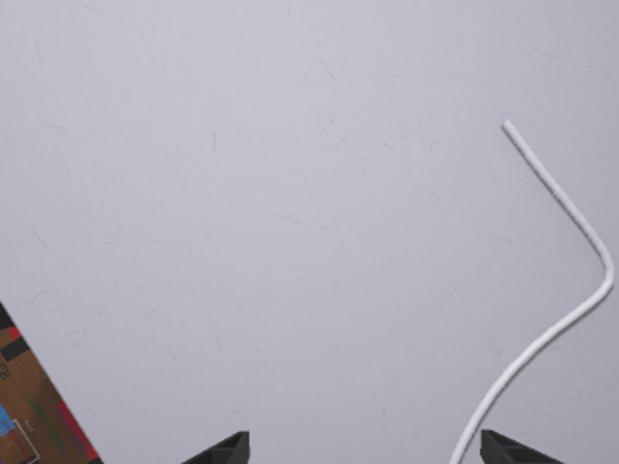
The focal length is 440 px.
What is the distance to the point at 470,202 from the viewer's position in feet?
0.683

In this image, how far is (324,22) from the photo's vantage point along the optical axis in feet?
0.698

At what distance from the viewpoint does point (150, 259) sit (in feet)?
0.682

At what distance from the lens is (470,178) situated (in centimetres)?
20.9

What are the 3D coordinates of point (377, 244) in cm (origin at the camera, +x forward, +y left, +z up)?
(20.8, -3.2, -0.6)

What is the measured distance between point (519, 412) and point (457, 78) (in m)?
0.164

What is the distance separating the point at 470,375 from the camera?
204mm

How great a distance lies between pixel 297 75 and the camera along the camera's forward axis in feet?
0.694

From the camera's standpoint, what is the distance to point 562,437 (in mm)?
202

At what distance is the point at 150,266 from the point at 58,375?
63 millimetres

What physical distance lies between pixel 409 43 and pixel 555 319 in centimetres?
15.1

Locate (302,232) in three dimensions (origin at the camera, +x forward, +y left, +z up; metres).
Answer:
(0.208, 0.003, -0.001)

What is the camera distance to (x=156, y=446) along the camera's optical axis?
204 millimetres

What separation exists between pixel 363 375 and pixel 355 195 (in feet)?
0.279

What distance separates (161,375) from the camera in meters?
0.205

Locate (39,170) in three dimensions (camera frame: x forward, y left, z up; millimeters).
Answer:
(210, 121, 28)
